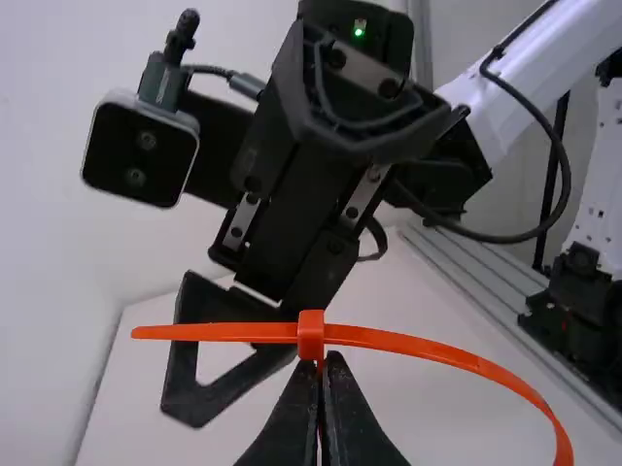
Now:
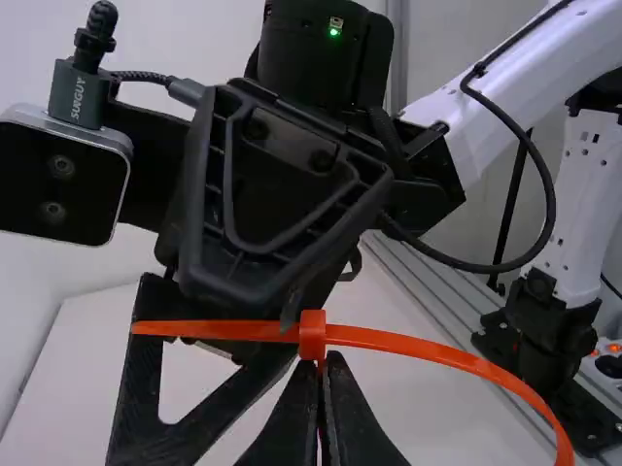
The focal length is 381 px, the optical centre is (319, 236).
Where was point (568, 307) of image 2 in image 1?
[613, 279]
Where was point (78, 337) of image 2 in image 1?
[139, 341]
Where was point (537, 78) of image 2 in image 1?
[561, 57]
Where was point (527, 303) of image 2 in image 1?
[571, 279]
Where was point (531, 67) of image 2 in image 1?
[553, 47]
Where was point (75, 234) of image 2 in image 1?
moved
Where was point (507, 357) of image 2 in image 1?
[556, 339]
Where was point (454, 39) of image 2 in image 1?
[478, 25]
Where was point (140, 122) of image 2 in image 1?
moved
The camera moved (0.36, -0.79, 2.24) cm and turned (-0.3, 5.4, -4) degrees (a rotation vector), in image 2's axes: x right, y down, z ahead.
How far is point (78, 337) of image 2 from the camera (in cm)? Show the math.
Match in image 1: (139, 341)
Lens distortion: small
With the camera's turn undone = (139, 341) rotated by (0.3, -5.4, 4) degrees = (86, 330)
Disparity in x = 86 - 78 = 8 px, too small to triangulate
Depth by eye ≈ 69.9 cm
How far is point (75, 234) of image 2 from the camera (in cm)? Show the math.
Match in image 1: it moved, so can't triangulate
Depth by eye ≈ 14.5 cm
